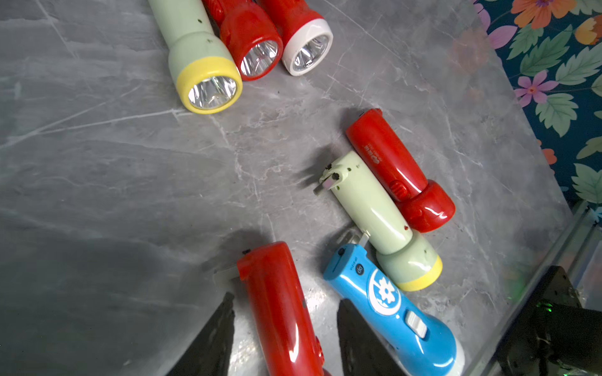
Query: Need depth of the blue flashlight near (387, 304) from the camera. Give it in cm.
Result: 16.6
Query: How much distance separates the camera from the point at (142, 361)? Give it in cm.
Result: 12.2
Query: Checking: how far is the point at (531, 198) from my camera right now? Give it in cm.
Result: 36.4
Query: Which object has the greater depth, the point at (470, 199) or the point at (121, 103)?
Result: point at (470, 199)
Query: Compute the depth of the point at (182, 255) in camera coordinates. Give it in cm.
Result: 14.2
